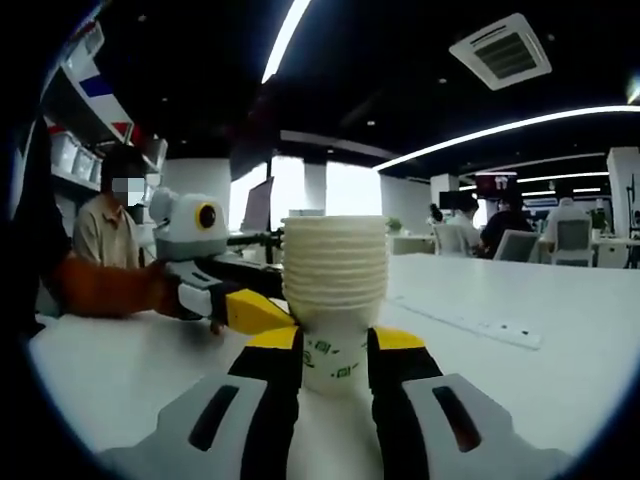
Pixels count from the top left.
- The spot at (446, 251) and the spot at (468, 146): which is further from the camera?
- the spot at (468, 146)
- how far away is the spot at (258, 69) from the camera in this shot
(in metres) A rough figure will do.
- about 1.9 meters
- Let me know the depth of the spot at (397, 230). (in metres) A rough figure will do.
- about 4.4 meters
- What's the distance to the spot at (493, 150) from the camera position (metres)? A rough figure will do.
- about 3.9 meters
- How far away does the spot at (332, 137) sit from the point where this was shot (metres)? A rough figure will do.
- about 4.2 meters
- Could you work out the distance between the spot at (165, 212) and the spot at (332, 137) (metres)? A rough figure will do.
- about 4.5 meters
